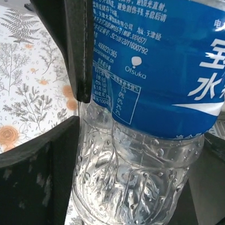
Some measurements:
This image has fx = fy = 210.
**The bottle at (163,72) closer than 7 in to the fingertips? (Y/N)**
Y.

